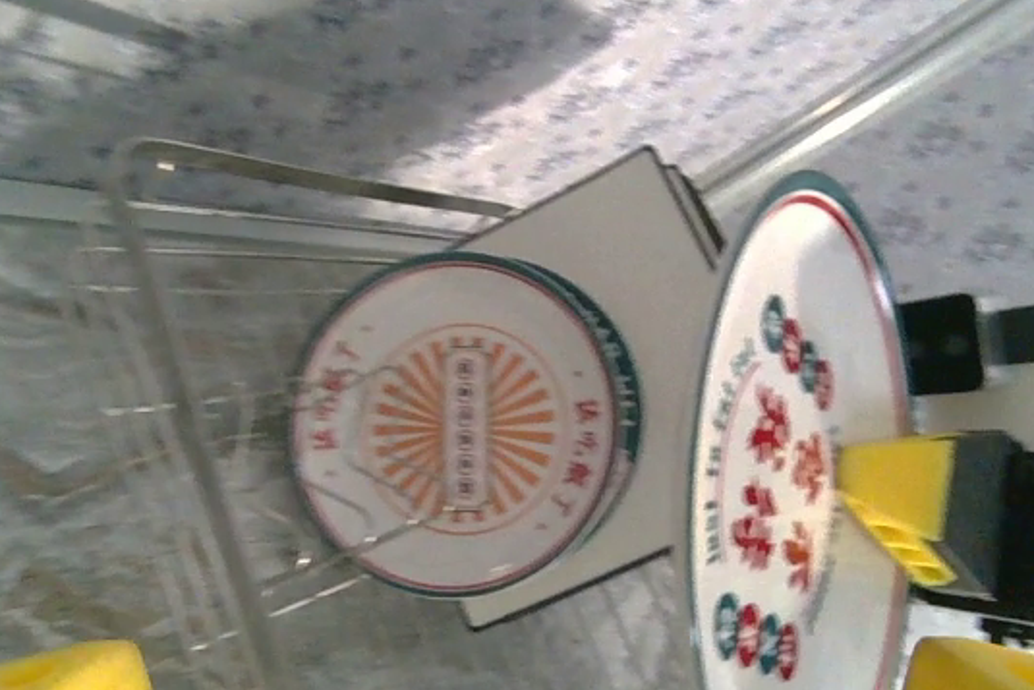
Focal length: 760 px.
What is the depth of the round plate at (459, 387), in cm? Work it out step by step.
Physical span ≈ 17.7 cm
Edge pixels: (378, 275), (527, 572)
Span in pixels = √((527 - 378)² + (572 - 275)²) = 332 px
Distance = focal length · physical span / span in pixels = 760 · 17.7 / 332 = 40.5 cm
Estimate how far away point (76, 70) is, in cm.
34.2
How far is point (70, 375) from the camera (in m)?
0.351
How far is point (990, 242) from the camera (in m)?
0.707
